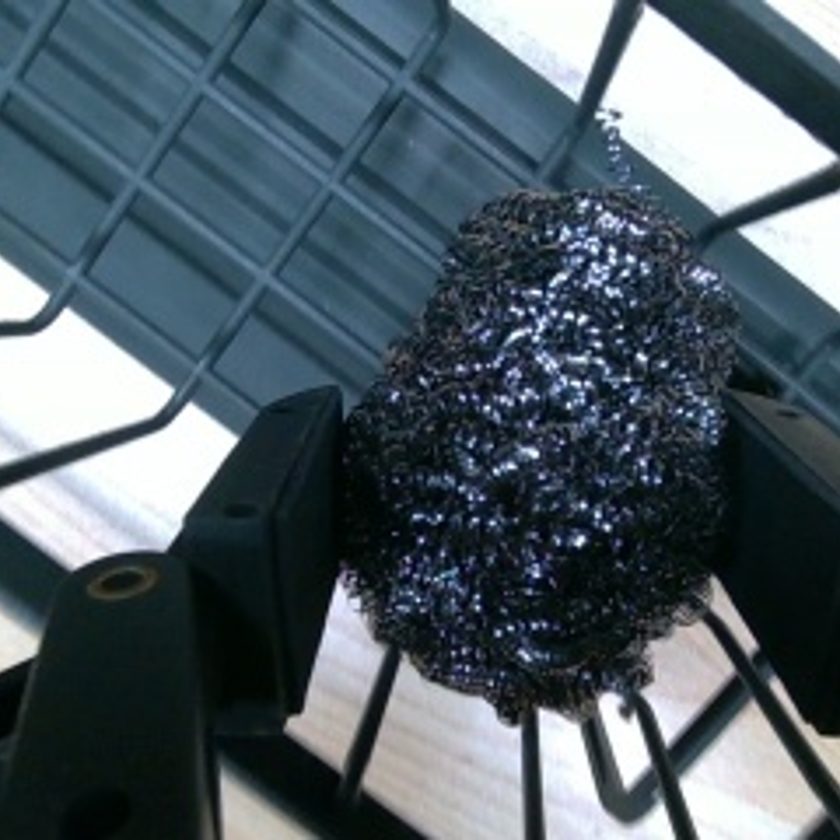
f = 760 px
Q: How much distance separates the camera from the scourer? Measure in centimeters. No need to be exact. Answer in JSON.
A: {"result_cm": 7}
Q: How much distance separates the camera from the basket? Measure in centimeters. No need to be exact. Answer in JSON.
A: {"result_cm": 15}
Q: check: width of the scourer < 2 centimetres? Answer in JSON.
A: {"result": false}
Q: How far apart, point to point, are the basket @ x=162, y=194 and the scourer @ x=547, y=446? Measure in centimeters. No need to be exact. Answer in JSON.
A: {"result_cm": 11}
